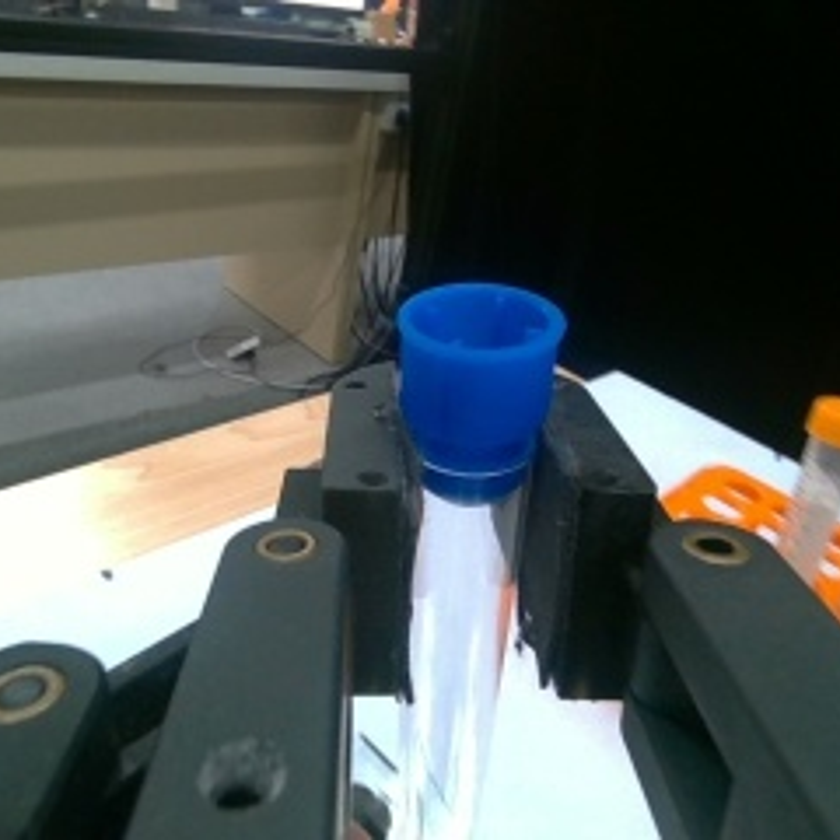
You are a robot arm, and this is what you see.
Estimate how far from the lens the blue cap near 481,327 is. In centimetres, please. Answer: Roughly 9.8 cm from the viewpoint.
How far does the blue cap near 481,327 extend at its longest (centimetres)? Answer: Approximately 2.7 cm.
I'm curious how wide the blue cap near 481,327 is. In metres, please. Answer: About 0.018 m, judging by the image.
